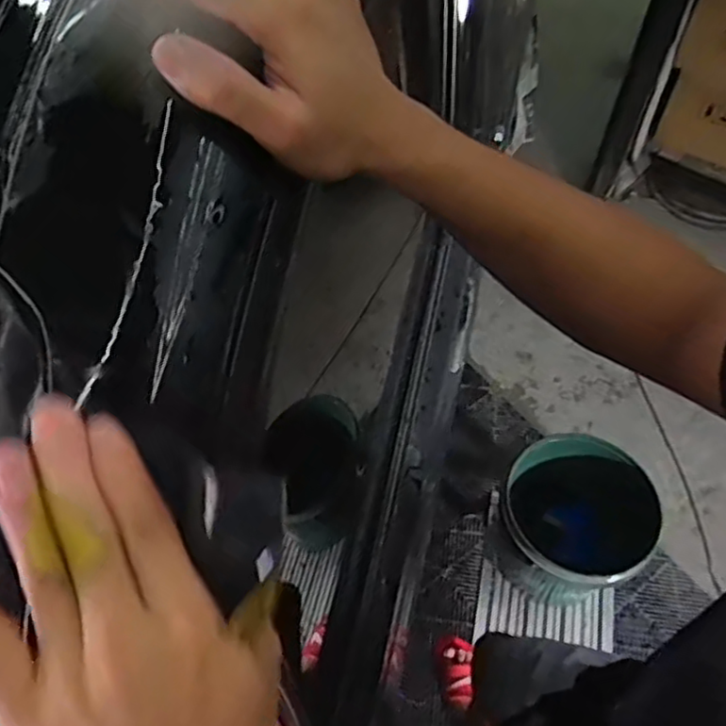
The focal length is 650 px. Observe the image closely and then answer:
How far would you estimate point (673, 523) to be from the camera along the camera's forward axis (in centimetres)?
202.8

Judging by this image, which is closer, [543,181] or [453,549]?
[543,181]

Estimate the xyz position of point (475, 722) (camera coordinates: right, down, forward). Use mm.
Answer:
(233, 743, 1345)

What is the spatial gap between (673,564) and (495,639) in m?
1.266

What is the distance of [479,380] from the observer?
2.345 meters

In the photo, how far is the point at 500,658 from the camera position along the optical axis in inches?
39.55

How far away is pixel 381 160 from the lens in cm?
33.7

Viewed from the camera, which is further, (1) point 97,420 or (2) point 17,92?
(2) point 17,92

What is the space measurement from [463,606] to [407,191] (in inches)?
70.59

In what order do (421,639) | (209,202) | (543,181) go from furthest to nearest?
(421,639) > (543,181) > (209,202)

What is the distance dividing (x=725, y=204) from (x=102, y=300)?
2.797 meters

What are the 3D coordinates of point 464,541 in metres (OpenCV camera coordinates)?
(0.318, 0.560, 2.041)

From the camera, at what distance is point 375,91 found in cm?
32.5

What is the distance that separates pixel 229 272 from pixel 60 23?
0.434 feet

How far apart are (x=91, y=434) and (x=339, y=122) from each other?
0.180m

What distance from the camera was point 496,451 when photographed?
2.195 metres

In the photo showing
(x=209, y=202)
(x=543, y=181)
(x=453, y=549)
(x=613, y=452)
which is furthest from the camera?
(x=453, y=549)

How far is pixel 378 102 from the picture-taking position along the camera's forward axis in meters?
0.327

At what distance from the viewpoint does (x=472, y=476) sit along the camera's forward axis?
7.162 feet

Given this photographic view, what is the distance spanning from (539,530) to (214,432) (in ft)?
4.343

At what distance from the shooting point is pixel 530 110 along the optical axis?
2.641 m

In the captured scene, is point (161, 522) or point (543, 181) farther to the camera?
point (543, 181)

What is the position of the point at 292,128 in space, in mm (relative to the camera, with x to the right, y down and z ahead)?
(-32, -106, 296)
